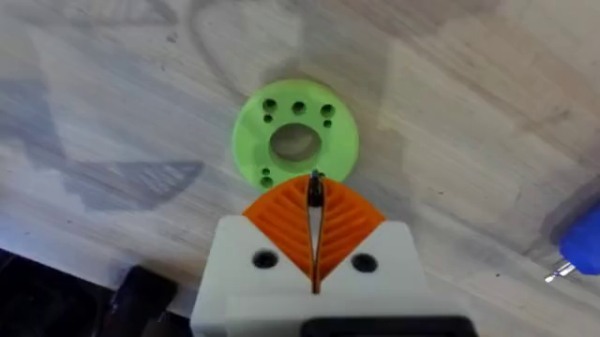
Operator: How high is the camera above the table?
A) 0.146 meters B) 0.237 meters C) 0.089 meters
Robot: B)
